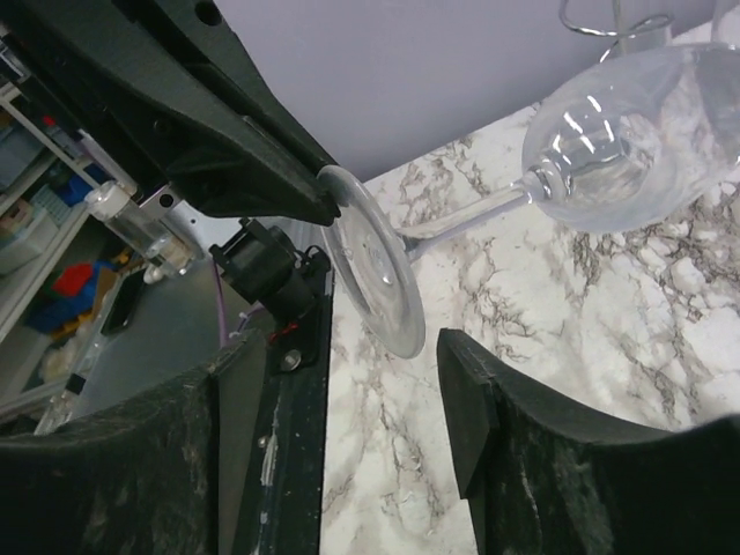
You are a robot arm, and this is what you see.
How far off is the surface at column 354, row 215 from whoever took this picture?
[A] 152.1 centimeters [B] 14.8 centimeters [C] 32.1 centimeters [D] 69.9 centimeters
[B] 14.8 centimeters
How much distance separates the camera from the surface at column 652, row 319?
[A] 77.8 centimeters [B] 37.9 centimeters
[B] 37.9 centimeters
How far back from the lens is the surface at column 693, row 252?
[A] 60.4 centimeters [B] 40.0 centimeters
[B] 40.0 centimeters
